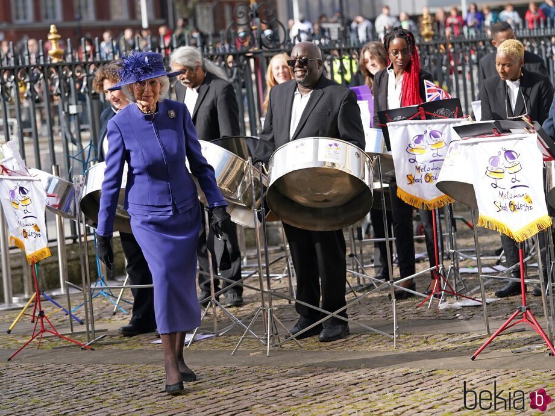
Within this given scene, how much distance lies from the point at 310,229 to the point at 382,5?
169 feet

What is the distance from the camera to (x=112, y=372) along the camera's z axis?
9.57m

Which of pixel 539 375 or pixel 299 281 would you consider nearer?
pixel 539 375

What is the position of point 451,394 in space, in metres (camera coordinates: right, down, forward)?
(0.70, 0.75, 7.82)

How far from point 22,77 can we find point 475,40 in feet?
18.2

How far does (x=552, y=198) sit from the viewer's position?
29.1 ft

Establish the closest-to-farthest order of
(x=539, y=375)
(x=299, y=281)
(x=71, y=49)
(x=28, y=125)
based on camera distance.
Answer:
(x=539, y=375)
(x=299, y=281)
(x=71, y=49)
(x=28, y=125)

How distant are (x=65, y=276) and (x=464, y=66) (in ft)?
25.9

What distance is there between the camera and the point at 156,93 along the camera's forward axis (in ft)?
28.8

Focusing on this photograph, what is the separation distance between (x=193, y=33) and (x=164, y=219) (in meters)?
9.06

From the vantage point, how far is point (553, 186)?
860 cm

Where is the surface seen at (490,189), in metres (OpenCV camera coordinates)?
(0.96, -0.08, 8.82)

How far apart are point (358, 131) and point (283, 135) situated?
448mm

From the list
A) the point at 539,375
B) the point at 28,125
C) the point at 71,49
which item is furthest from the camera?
the point at 28,125

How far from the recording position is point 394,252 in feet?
49.0

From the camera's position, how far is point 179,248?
8.57 meters

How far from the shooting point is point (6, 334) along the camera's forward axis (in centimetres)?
1209

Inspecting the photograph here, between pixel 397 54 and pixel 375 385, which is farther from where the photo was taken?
pixel 397 54

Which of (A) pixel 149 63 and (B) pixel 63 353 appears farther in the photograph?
(B) pixel 63 353

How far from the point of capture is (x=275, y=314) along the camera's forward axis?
12.1 m

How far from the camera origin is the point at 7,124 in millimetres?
14628

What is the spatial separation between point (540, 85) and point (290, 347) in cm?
249

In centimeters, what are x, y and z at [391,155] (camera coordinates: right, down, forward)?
(66, -31, 1131)
